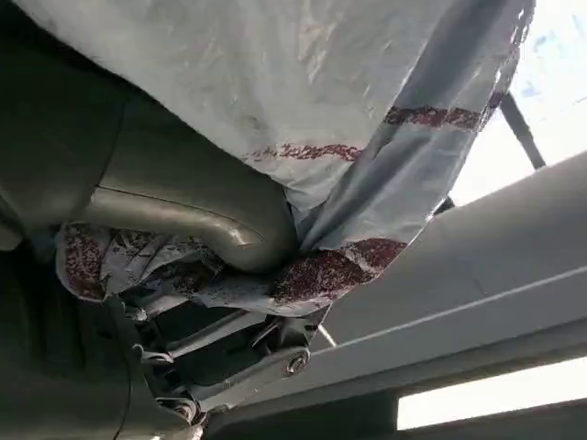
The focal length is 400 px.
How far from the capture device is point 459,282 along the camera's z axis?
2511mm

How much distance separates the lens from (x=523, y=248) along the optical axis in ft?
7.593

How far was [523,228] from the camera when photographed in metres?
2.278

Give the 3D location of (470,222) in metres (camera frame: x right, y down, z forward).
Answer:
(1.026, 0.014, 2.361)

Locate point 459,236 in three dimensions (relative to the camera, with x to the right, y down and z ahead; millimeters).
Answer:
(983, 97, 2409)

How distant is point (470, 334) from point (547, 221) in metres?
0.865

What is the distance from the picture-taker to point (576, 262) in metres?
2.246

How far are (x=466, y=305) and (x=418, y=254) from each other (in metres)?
0.448

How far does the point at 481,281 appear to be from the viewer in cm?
246.7

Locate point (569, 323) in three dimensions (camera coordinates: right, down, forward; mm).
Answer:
(1615, 607, 2385)

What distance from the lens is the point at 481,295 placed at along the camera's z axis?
249.6cm

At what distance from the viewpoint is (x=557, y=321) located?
2.393 m

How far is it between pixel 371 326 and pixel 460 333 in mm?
583

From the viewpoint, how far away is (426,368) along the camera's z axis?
2756 millimetres

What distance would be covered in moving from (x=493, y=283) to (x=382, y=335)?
0.820 m

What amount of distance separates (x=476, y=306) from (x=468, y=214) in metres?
0.613

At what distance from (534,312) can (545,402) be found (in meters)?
0.983

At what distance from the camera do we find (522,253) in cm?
232.5
